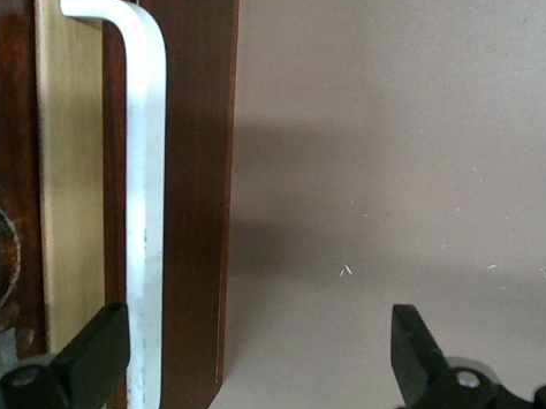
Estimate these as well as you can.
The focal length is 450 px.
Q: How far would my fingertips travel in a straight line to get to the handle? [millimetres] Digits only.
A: 104
